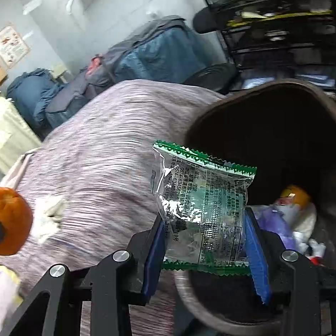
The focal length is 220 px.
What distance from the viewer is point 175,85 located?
0.435 m

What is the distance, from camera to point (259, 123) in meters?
0.325

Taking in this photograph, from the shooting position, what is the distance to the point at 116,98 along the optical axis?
1.266 feet

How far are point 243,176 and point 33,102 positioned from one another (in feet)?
8.416

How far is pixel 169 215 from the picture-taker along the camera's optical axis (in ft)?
0.377

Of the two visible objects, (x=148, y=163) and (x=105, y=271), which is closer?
(x=105, y=271)

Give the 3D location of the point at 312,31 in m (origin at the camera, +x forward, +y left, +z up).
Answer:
(0.386, -0.346, 0.348)

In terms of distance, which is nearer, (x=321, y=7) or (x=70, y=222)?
(x=70, y=222)

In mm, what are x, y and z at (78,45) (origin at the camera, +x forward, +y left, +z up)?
(2028, 1042, 1310)

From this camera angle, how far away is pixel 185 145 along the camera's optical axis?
29.7cm

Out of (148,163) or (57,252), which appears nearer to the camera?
(57,252)

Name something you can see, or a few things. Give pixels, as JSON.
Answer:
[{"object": "clear wrapper", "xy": [205, 205]}]

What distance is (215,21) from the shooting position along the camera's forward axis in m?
0.525

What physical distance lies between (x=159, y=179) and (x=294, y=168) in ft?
1.169

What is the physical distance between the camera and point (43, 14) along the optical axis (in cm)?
188.0

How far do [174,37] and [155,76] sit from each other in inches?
9.40

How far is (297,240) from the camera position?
1.115 feet

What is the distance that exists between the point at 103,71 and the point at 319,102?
85.3 centimetres
